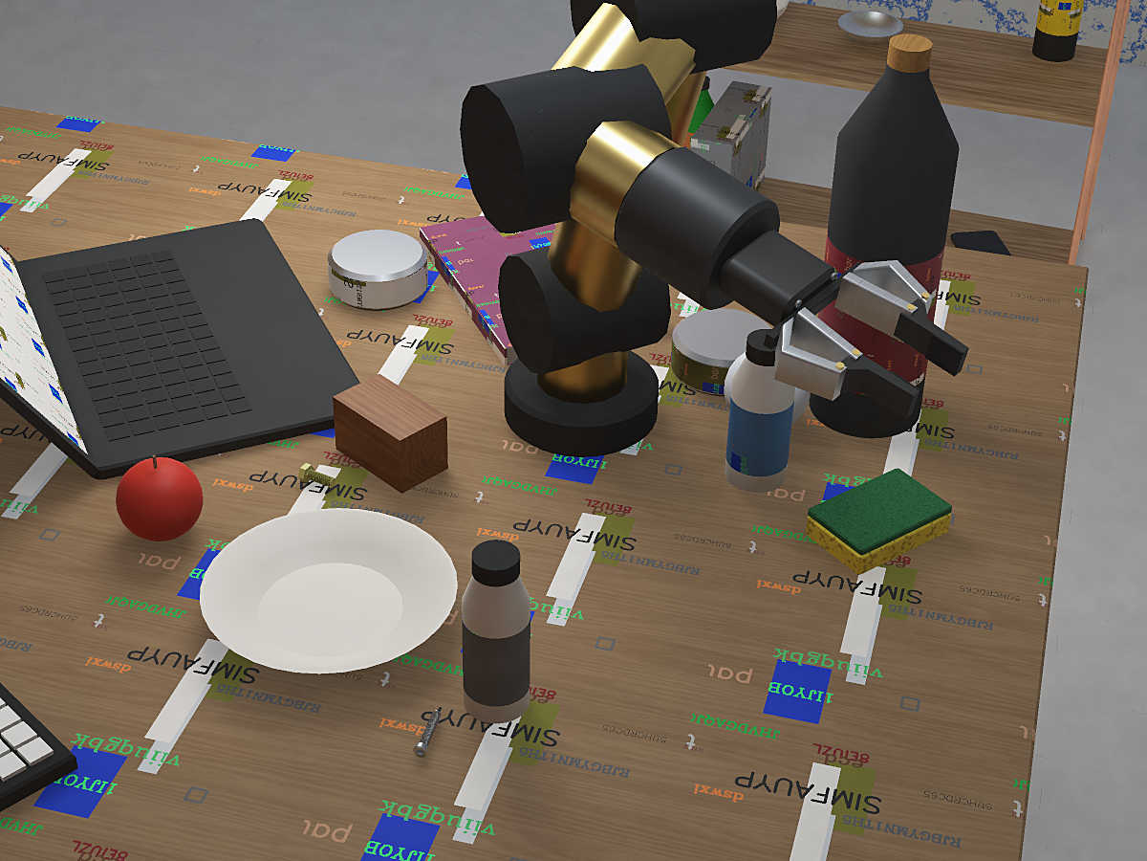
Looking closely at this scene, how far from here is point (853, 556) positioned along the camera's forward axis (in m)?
1.38

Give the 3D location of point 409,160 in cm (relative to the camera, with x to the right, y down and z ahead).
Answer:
(-26.7, -43.9, 319.1)

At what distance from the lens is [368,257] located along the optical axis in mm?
1667

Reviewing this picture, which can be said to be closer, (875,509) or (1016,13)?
(875,509)

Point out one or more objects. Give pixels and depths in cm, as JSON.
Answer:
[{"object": "can", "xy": [378, 270], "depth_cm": 165.0}, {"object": "sponge", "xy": [877, 520], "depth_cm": 140.0}]

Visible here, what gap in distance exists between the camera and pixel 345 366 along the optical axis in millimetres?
1571

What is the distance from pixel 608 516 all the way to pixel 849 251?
0.864 feet

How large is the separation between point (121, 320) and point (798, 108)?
1967 millimetres

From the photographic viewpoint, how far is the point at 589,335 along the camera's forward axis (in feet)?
4.73

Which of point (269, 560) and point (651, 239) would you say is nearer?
point (651, 239)

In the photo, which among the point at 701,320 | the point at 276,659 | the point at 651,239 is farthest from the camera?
the point at 701,320

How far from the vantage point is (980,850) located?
3.869ft

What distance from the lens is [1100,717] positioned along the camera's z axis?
2157 millimetres

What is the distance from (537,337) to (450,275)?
0.26 m

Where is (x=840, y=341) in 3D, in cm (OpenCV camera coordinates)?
(14.8, -5.0, 108.7)

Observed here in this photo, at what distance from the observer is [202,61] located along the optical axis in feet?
11.42

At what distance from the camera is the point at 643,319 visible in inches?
57.44

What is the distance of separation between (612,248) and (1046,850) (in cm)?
94.4
